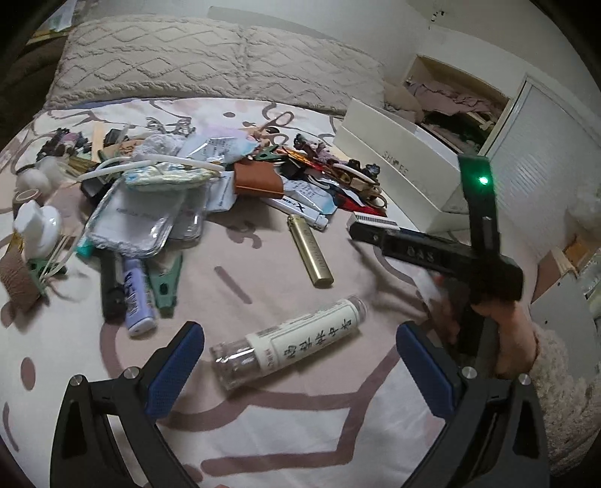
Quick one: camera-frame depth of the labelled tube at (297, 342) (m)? 0.13 meters
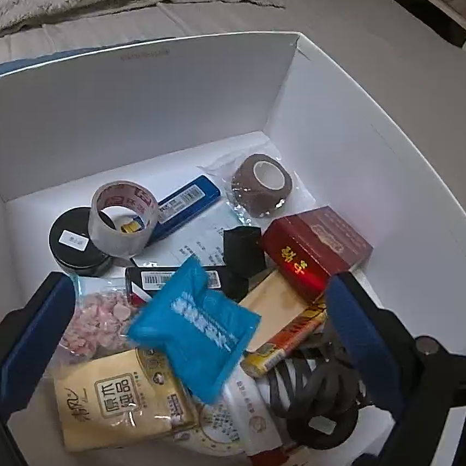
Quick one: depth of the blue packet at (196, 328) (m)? 0.18 meters
